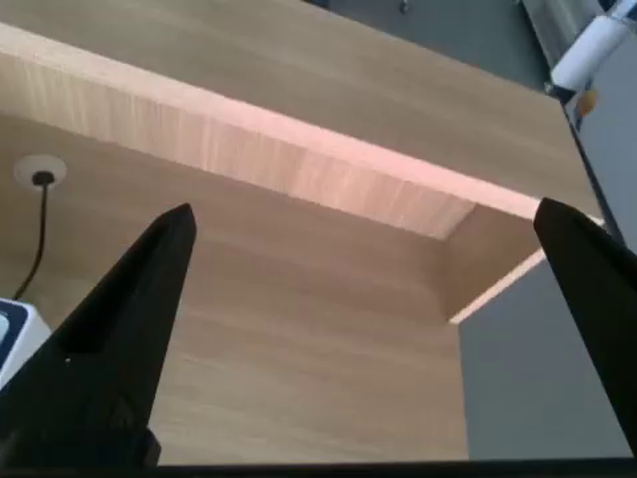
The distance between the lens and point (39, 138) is 585 millimetres.
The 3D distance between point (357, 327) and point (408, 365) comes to 85 millimetres.
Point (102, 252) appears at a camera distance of 527 millimetres.
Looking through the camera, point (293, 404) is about 500 millimetres away.
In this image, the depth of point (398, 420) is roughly 533 millimetres.
